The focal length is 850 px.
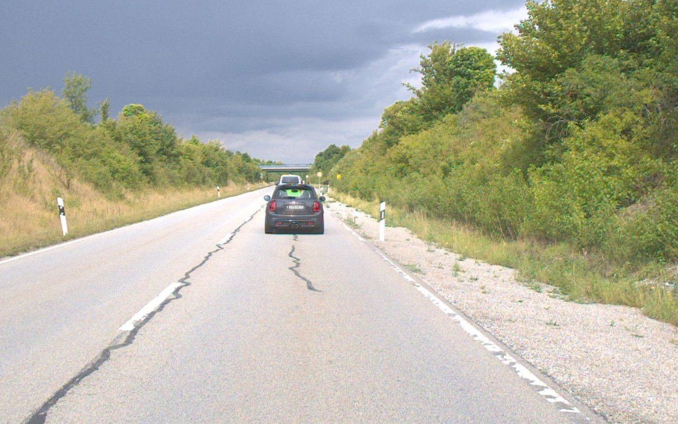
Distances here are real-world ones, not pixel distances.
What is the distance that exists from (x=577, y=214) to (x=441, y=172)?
18.9m

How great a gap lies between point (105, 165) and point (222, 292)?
4339cm

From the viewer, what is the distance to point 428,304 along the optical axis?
421 inches

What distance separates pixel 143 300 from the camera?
36.0 feet

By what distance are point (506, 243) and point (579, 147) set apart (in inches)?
132

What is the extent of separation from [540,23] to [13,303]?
17725mm

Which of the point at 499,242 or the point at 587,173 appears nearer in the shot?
the point at 587,173

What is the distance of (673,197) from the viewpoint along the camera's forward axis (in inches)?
566

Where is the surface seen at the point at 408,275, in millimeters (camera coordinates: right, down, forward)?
(1135, 993, 14013)

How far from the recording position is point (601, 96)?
73.8ft

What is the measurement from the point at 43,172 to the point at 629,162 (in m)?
29.1

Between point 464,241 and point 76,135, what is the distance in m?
30.7

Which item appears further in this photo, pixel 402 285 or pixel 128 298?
pixel 402 285

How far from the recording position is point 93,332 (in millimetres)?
8568

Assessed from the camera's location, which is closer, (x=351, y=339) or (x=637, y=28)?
(x=351, y=339)

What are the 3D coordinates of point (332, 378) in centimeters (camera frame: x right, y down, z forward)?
(-5, 125, 677)

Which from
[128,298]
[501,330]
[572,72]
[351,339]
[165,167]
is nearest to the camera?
[351,339]

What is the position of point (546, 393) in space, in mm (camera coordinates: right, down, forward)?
(1524, 1270, 6363)

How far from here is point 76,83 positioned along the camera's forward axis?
168 feet

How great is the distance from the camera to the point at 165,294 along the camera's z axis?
11564 millimetres

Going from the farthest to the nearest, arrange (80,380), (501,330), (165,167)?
(165,167)
(501,330)
(80,380)

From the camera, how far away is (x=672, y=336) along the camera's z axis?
33.0 ft

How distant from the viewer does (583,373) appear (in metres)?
7.21
